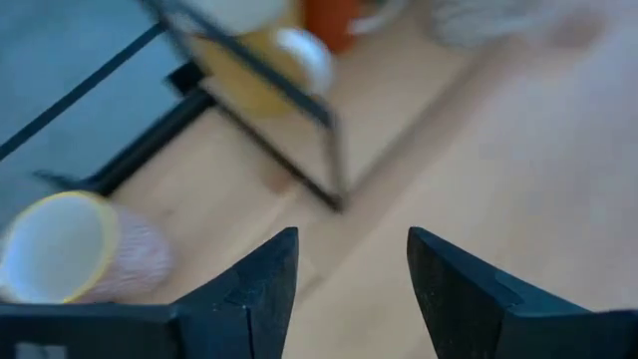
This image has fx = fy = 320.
Input: Would pushing the mug located at 87,254 away from the handle located at 295,40 send it rightward in this image?
Output: no
Input: If you scanned the image starting at its right edge, which would you reach last, the handle located at 295,40 or the mug located at 87,254?
Output: the mug
Input: If y grows downward from the top of the photo, does the handle located at 295,40 have a bigger y than the mug located at 87,254?
Output: no
